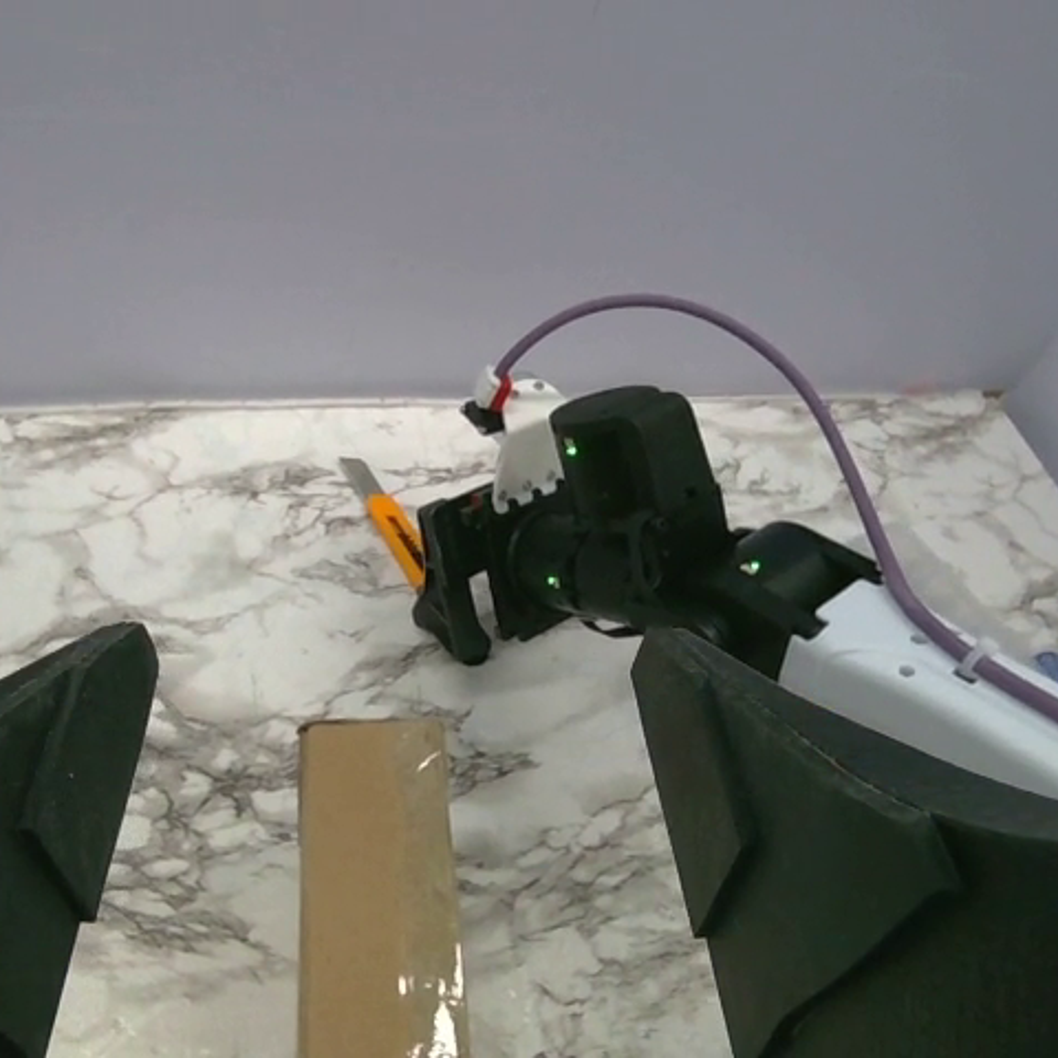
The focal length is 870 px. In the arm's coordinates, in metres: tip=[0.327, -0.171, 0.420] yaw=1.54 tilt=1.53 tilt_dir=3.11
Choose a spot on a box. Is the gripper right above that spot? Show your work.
Box: at (378, 942)
Spot straight below the gripper: (335, 947)
Gap right in the picture ≈ 0.016 m
Gap up in the picture ≈ 0.001 m
Picture right, in the arm's axes = (cos(yaw), sin(yaw)) = (cos(1.54), sin(1.54)) = (0.031, 1.000)
Picture up, in the arm's axes = (-sin(yaw), cos(yaw)) = (-1.000, 0.031)
Move = gap right × picture right + gap up × picture up = 0.016 × (0.031, 1.000) + 0.001 × (-1.000, 0.031) = (-0.001, 0.016) m
New position = tip + move = (0.327, -0.171) + (-0.001, 0.016) = (0.326, -0.155) m
Distance to move = √((-0.001)² + 0.016²) = 0.016 m
Lined up (within 0.02 m)? 0.016 < 0.02, so yes
